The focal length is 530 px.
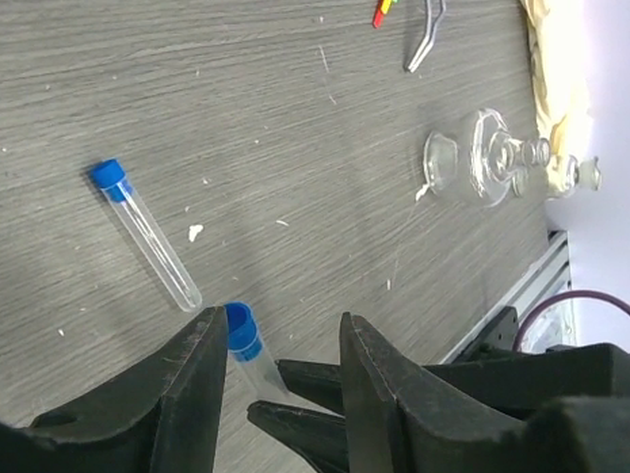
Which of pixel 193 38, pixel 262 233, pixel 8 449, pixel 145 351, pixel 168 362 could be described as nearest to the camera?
pixel 8 449

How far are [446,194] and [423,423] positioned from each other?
0.412 meters

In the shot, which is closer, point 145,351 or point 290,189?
point 145,351

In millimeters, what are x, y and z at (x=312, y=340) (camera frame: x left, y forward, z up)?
(2, 343, -68)

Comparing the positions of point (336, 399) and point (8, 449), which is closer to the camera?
point (8, 449)

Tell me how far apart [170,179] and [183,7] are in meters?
0.088

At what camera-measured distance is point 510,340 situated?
0.571 meters

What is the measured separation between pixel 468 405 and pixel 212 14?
25.9 centimetres

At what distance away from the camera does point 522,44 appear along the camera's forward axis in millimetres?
609

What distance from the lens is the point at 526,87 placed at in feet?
2.039

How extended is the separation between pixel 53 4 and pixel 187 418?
20.3 centimetres

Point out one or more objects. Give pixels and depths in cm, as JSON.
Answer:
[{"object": "blue cap", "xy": [241, 331], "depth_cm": 16.4}]

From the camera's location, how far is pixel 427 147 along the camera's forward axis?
0.450 m

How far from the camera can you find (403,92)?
424 millimetres

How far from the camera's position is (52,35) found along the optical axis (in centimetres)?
21.9

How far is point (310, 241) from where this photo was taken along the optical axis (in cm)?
34.2

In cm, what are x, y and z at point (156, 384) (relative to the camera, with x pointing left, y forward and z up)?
(2.7, 8.7, -2.5)

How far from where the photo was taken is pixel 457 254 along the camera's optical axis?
0.497 m
